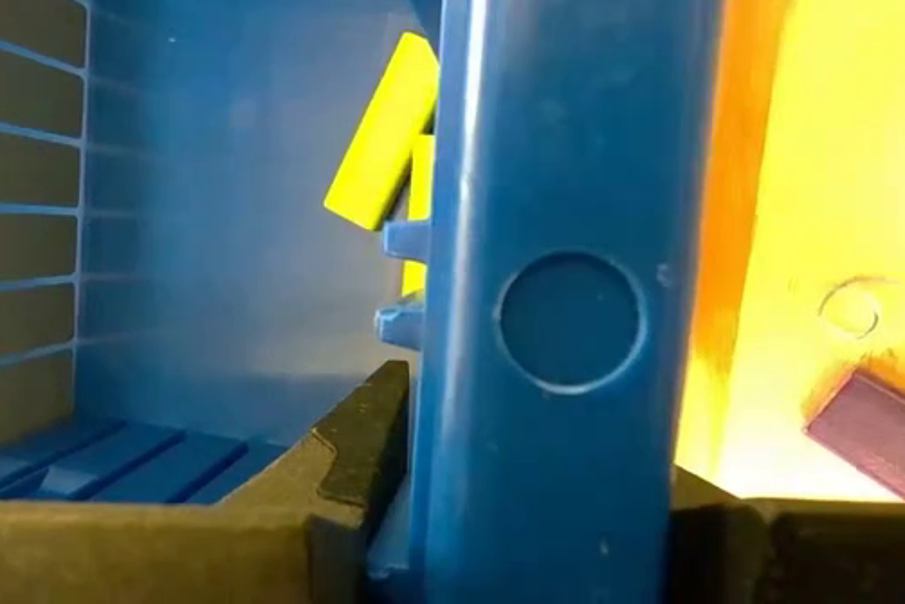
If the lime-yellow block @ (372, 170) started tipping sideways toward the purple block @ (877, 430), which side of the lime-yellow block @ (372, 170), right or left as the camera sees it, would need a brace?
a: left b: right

b: right

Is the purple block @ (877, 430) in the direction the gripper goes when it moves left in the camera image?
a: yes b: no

b: no

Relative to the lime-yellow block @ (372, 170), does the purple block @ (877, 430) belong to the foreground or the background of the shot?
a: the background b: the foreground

b: the foreground

